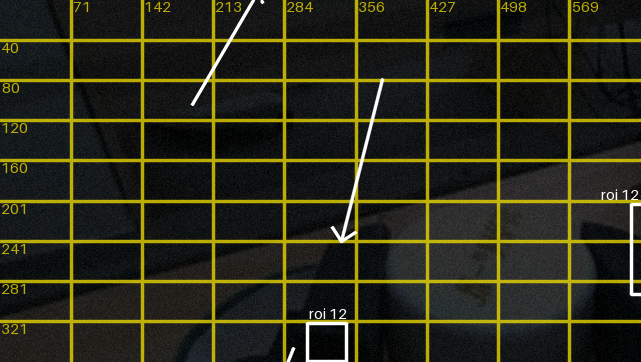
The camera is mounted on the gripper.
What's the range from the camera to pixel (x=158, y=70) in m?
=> 1.40
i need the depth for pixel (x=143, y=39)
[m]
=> 1.36
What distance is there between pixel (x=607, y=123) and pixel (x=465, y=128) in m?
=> 0.43
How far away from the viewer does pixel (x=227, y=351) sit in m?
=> 0.25
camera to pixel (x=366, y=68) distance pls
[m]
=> 1.53
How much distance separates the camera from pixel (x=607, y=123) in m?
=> 1.79
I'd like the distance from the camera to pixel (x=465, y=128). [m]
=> 1.88
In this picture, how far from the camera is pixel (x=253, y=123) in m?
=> 2.01
